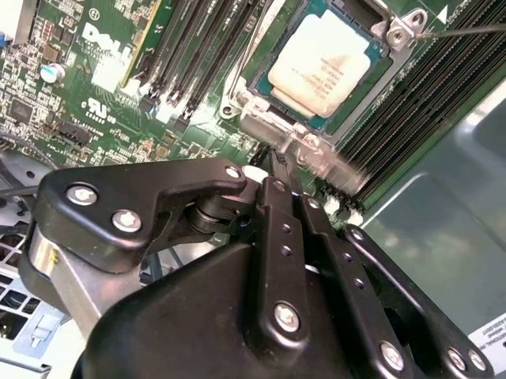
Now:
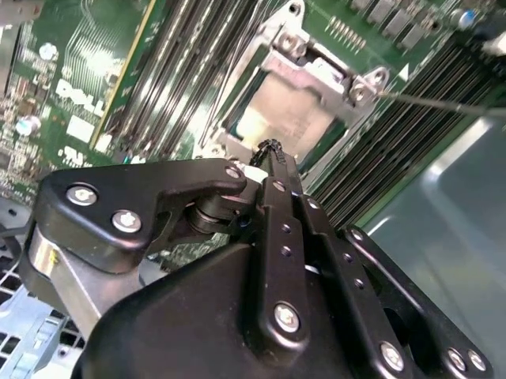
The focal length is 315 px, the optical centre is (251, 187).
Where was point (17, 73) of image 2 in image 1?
[43, 15]
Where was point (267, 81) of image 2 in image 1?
[304, 23]
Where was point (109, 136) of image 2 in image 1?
[137, 82]
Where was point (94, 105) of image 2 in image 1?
[120, 52]
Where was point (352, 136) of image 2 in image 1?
[385, 86]
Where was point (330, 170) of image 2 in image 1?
[362, 123]
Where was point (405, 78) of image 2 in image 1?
[444, 21]
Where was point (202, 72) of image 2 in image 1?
[236, 12]
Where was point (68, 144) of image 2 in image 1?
[92, 96]
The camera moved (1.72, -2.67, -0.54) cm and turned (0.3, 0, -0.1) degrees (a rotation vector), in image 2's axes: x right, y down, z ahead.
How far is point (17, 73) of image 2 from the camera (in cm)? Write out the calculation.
Same point in image 1: (43, 15)
Lens distortion: small
Without the rotation = (43, 15) rotated by (-0.3, 0, 0.1) degrees = (44, 17)
Parallax in y = 17 - 73 = -56 px
Pixels from centre = 17 - 187 = -170 px
Depth = (focal length · move down - pixels from centre · move ahead) / parallax = (315 · (-2.67) - (-170) · (-0.54)) / (-56) = (-841.05 - 91.8) / (-56) = -932.85 / (-56) = 16.7 cm
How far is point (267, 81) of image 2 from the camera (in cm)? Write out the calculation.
Same point in image 1: (304, 23)
Lens distortion: small
Without the rotation = (304, 23) rotated by (-0.3, 0, 0.1) degrees = (304, 25)
Parallax in y = 25 - 81 = -56 px
Pixels from centre = 25 - 187 = -162 px
Depth = (focal length · move down - pixels from centre · move ahead) / parallax = (315 · (-2.67) - (-162) · (-0.54)) / (-56) = (-841.05 - 87.48) / (-56) = -928.53 / (-56) = 16.6 cm
